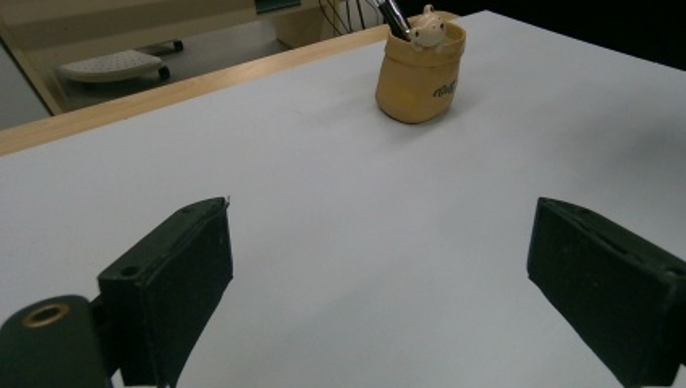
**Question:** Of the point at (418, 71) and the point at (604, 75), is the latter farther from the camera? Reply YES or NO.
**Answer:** YES

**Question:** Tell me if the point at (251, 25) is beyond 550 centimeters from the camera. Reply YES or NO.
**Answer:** NO

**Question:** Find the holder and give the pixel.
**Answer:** (419, 76)

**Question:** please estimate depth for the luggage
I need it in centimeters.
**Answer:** not in frame

